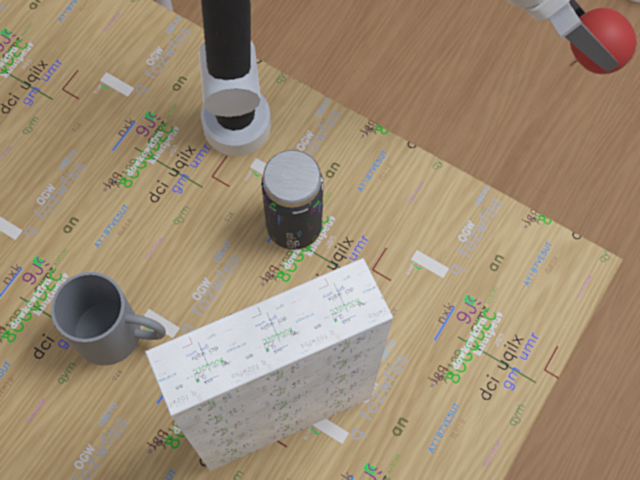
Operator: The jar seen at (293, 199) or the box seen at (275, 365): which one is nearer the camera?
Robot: box
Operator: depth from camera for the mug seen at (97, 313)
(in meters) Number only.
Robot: 1.073
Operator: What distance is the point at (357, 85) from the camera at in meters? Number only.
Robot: 1.950
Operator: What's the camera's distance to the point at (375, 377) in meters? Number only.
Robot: 0.951
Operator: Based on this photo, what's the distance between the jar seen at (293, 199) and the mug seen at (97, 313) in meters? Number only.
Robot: 0.265
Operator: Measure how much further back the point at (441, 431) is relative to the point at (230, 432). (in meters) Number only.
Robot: 0.150
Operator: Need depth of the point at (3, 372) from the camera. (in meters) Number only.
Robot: 1.054
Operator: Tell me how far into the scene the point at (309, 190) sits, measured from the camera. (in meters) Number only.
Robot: 0.984
